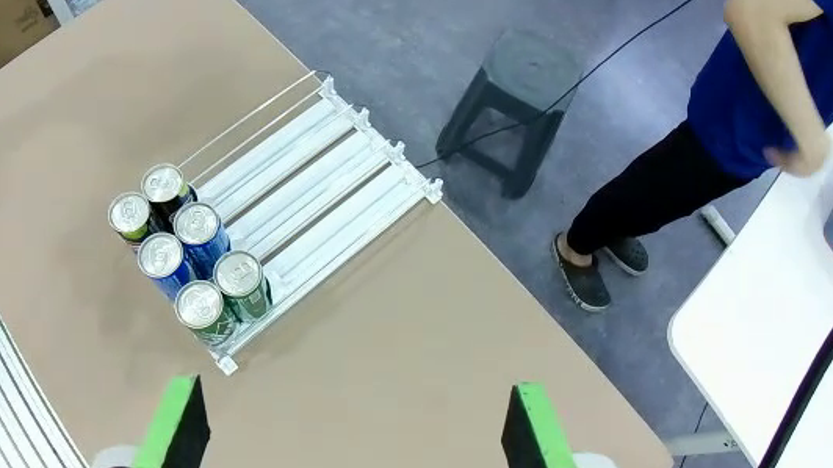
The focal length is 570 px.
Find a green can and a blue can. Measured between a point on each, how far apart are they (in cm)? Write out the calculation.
Green can: pixel (238, 276), depth: about 59.2 cm
Blue can: pixel (199, 229), depth: about 61.0 cm
Gap in the image plane: about 6.8 cm
Depth gap = 61.0 - 59.2 = 1.8 cm
Distance = sqrt(gap in the image plane^2 + depth gap^2) = sqrt(6.8^2 + 1.8^2) = 7.0 cm
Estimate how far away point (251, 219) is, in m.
0.76
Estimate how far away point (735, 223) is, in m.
1.79
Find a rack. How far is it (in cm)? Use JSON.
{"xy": [304, 198], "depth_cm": 77.7}
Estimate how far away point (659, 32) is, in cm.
210.6
